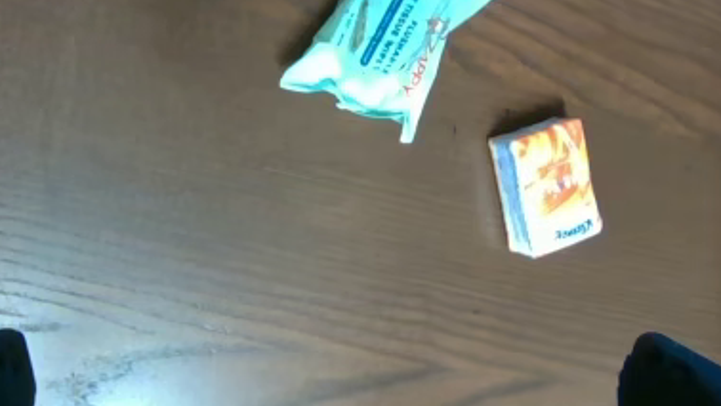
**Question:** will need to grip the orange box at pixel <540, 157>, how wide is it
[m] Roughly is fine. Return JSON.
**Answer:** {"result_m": 0.05}

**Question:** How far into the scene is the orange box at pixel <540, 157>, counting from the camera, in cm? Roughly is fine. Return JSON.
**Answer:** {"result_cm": 36}

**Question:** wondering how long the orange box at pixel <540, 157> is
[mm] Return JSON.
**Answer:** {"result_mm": 74}

